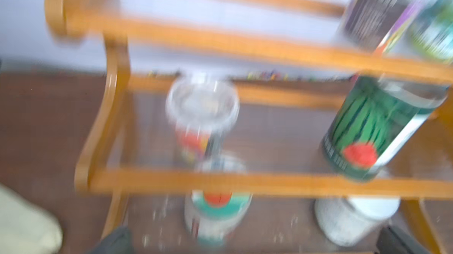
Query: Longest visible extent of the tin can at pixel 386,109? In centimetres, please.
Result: approximately 11.7 cm
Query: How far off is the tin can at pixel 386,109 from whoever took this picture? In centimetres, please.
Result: approximately 23.1 cm
